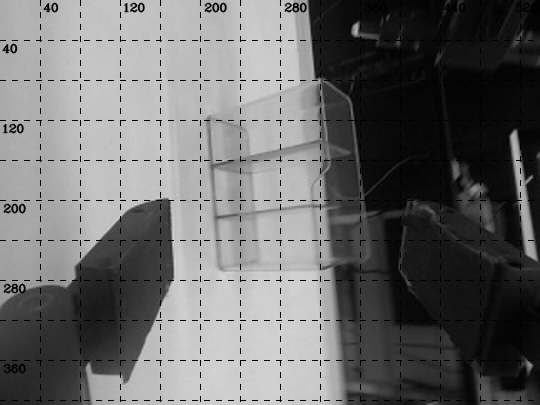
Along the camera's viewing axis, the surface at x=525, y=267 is 6.5 centimetres out.
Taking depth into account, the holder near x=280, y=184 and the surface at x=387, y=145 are 164.6 centimetres apart.
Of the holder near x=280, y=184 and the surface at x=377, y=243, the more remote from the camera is the surface at x=377, y=243.
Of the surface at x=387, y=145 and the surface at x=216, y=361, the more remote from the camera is the surface at x=387, y=145.
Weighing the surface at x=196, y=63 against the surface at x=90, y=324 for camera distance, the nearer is the surface at x=90, y=324.
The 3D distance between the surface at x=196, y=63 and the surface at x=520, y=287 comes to 28.4 centimetres.
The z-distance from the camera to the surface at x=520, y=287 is 6.6 centimetres.
